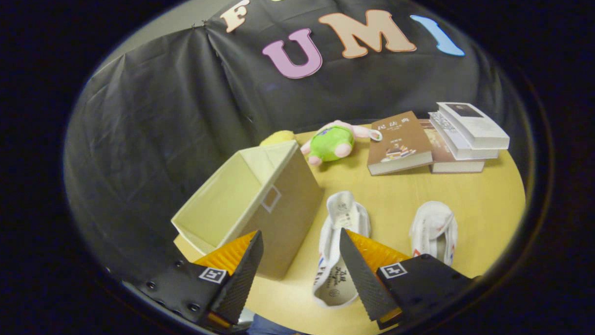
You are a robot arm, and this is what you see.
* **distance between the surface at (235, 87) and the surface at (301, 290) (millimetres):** 1126
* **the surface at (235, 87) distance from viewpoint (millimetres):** 847
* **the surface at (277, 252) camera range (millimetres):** 229
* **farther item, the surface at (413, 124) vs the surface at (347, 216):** surface at (413, 124)
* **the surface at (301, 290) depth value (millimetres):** 198
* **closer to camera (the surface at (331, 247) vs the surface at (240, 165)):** surface at (331, 247)
